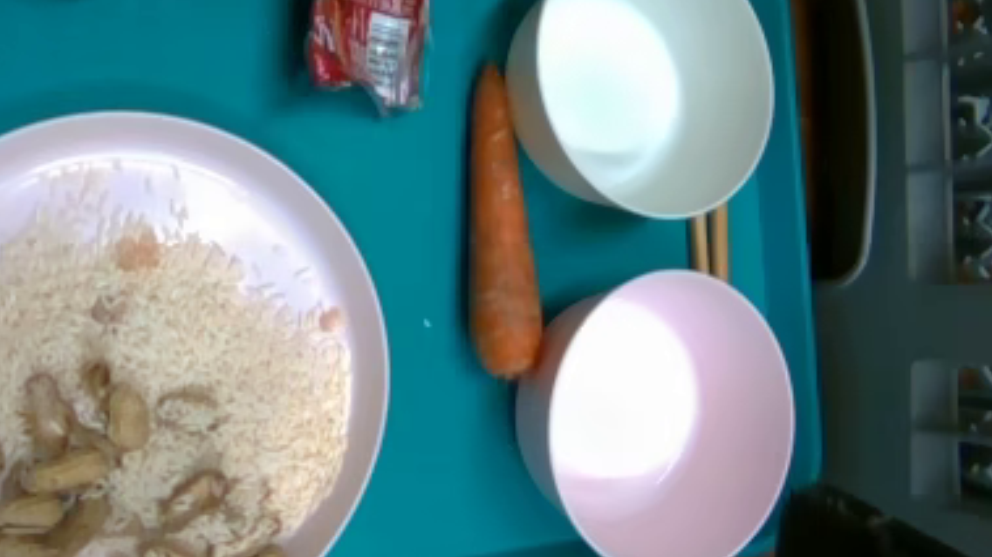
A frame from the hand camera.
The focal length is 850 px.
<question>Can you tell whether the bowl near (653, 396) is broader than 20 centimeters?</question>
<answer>no</answer>
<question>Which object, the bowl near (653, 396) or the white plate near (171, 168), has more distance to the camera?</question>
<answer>the bowl</answer>
